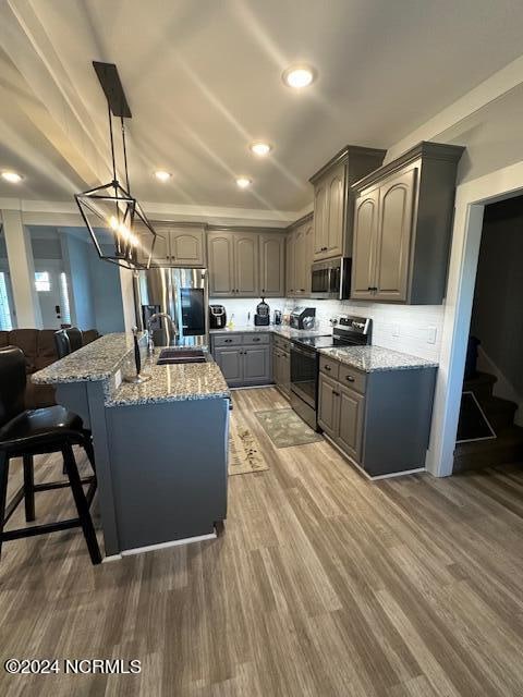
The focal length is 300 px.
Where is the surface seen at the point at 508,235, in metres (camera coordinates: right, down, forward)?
(2.45, -1.12, 2.94)

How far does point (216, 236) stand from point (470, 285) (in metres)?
3.39

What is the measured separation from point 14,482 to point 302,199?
4.44m

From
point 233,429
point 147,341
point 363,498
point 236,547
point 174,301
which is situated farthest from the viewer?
point 174,301

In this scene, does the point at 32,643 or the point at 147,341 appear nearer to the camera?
the point at 32,643

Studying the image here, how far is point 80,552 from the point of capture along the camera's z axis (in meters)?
1.71

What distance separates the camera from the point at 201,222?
427 cm

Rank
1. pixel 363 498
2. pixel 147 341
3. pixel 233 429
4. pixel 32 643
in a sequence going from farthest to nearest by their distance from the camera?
1. pixel 233 429
2. pixel 147 341
3. pixel 363 498
4. pixel 32 643

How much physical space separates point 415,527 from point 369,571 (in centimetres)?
51

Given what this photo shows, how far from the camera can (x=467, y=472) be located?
2.50 m

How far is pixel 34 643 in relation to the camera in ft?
4.15

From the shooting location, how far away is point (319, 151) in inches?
108

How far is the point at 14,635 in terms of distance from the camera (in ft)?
4.24

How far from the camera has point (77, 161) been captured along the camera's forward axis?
2.47 meters

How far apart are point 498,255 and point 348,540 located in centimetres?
310

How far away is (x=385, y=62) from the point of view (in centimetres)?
167

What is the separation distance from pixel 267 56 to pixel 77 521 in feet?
9.07

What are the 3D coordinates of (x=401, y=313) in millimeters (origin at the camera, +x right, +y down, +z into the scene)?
(1273, -322, 2684)

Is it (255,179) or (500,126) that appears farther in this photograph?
(255,179)

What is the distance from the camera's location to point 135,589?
150 centimetres

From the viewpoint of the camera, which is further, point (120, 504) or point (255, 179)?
point (255, 179)

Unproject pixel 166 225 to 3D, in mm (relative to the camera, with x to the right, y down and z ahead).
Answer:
(-1340, -1722, 4148)

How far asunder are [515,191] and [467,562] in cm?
219
